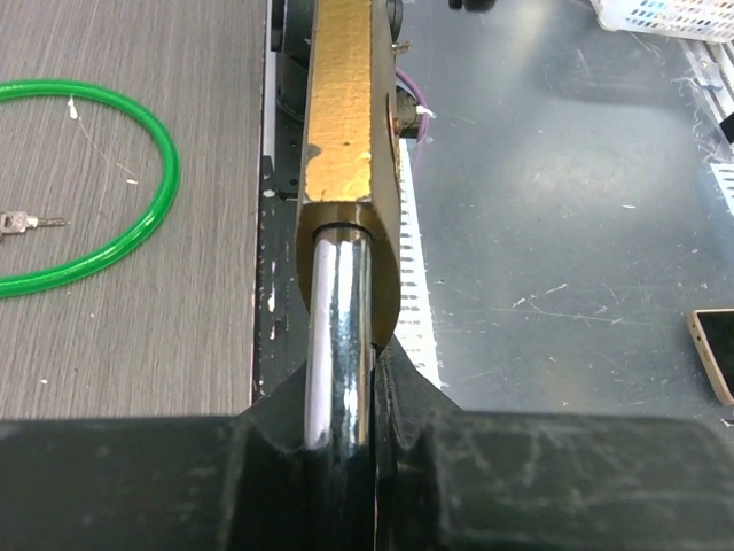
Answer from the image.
Depth-wise, the surface at 513,140 exceeds the surface at 100,114 by 3.1 in.
The distance from the camera to the surface at 575,203 comes out to 18.1 in.
The scene depth at the surface at 509,175 is 18.1 in.
The distance between the lens and the surface at 468,367 is 14.4 in.
The surface at 95,43 lies at roughly 17.1 in from the camera.
The range from the camera to the surface at 662,116 is 21.4 in.
Between the surface at 575,203 and the surface at 513,140, the distance is 3.3 in.
